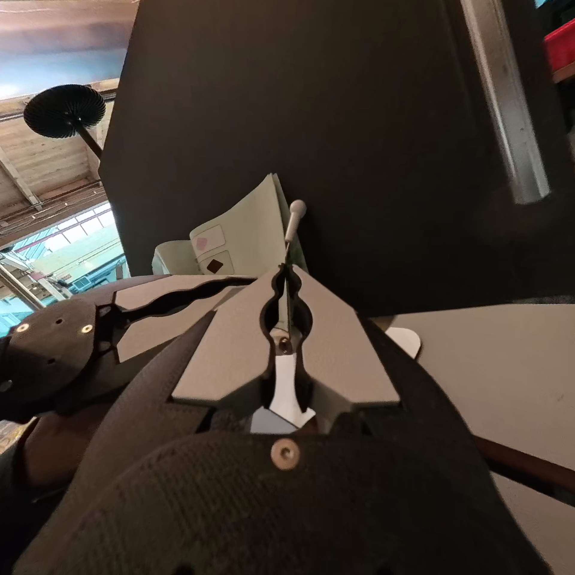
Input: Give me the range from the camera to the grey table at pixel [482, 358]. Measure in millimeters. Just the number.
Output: 231
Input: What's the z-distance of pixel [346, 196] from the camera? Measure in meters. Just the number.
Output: 0.123
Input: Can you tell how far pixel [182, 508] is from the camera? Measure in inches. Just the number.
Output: 1.7
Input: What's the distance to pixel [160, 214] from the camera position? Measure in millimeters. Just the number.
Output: 272
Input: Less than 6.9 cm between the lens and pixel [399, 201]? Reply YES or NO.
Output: NO
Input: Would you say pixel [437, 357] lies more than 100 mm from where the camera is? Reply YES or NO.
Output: YES
